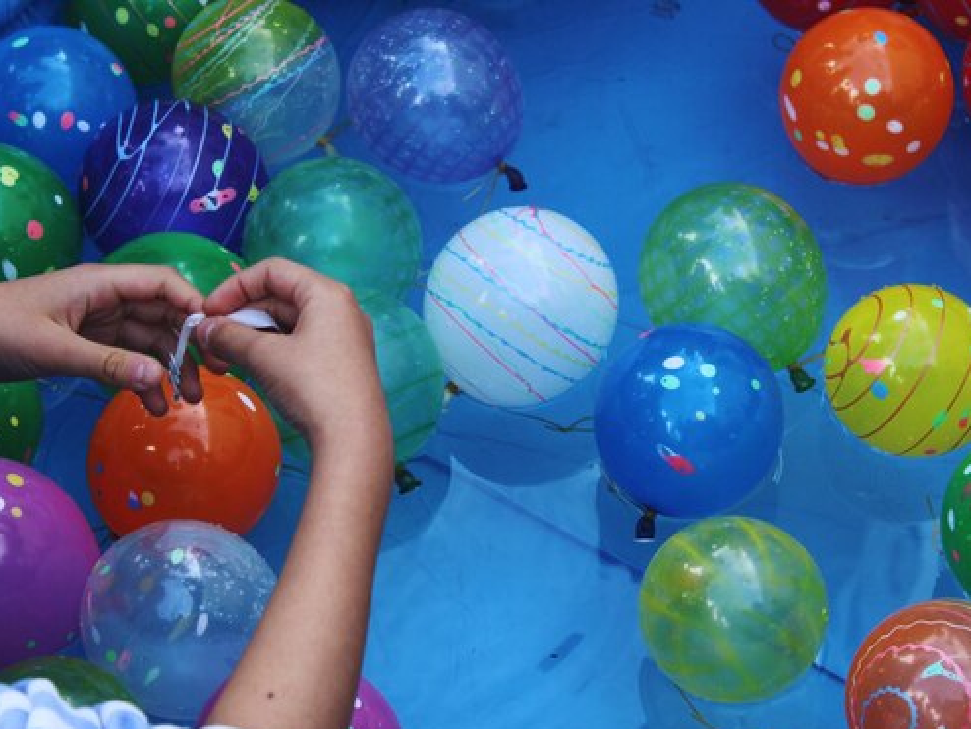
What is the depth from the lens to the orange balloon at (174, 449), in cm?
233.2
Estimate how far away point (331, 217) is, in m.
2.592
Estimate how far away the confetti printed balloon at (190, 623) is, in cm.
208.0
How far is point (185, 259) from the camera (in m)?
2.441
